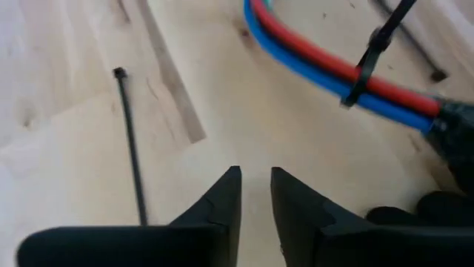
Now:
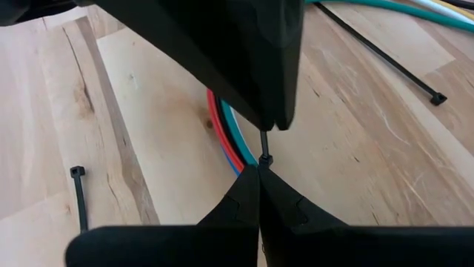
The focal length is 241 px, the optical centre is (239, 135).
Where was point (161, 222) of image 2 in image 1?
[199, 119]
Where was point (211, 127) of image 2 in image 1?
[247, 35]
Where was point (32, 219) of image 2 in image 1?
[81, 114]
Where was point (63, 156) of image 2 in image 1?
[103, 61]
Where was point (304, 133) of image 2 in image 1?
[337, 42]
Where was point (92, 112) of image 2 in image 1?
[128, 22]
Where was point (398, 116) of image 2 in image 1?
[434, 28]
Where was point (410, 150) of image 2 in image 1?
[443, 60]
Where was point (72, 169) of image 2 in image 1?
[114, 70]
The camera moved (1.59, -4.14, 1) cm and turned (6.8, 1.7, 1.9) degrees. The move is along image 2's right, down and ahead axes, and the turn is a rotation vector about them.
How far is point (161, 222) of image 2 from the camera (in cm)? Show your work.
Same point in image 1: (199, 119)
Lens distortion: small
Corrected for the turn = (199, 119) rotated by (-6.8, -1.7, -1.9) degrees = (192, 149)
Shift in y = 149 − 222 = -73 px
Pixels from centre = 149 − 135 = 14 px
Depth = (focal length × move down − pixels from centre × move ahead) / shift = (241 × (-4.14) − 14 × 1) / (-73) = (-997.74 − 14) / (-73) = -1011.74 / (-73) = 13.9 cm
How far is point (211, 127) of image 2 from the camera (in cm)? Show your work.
Same point in image 1: (247, 35)
Lens distortion: small
Corrected for the turn = (247, 35) rotated by (-6.8, -1.7, -1.9) degrees = (237, 67)
Shift in y = 67 − 127 = -60 px
Pixels from centre = 67 − 135 = -68 px
Depth = (focal length × move down − pixels from centre × move ahead) / shift = (241 × (-4.14) − (-68) × 1) / (-60) = (-997.74 − (-68)) / (-60) = -929.74 / (-60) = 15.5 cm
